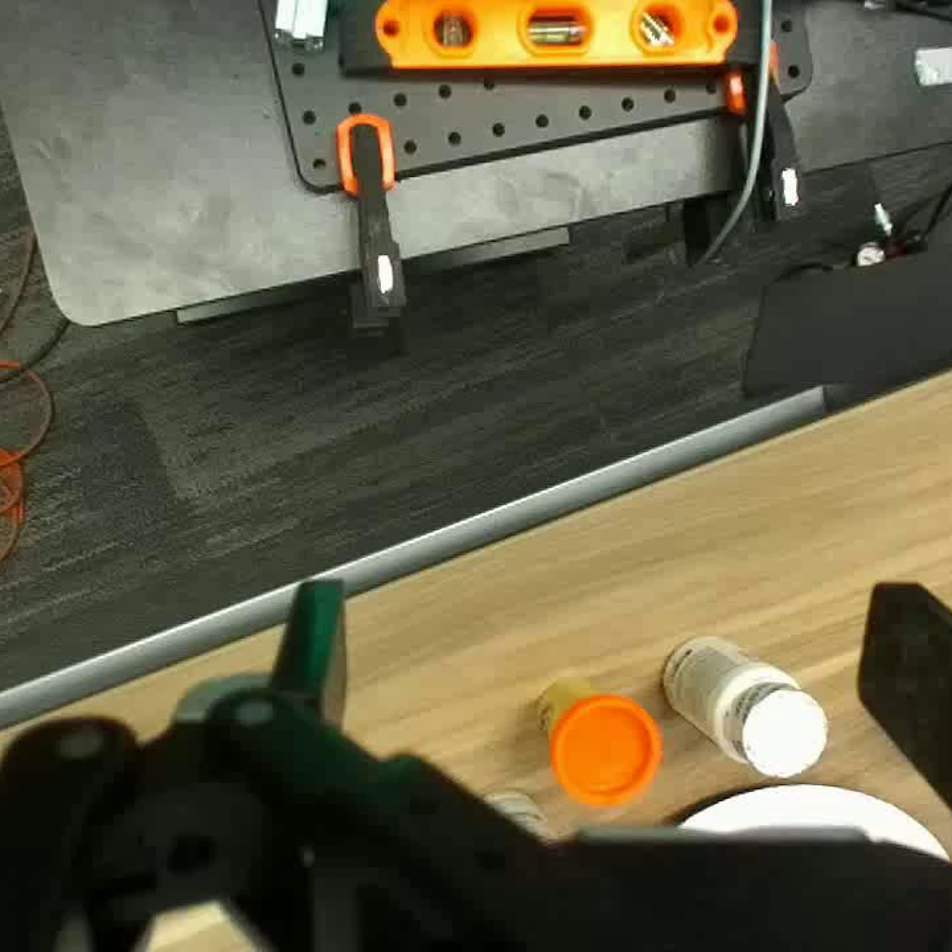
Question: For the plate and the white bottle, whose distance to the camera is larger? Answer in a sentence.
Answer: The plate sits farther back.

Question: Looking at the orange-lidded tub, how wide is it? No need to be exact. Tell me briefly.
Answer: Around 53 mm across.

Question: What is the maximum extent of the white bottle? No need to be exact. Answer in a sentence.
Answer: I make the white bottle about 88 mm.

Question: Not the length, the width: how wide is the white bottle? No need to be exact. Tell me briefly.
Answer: Close to 46 mm.

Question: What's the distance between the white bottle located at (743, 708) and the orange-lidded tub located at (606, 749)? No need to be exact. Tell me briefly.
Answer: About 64 mm.

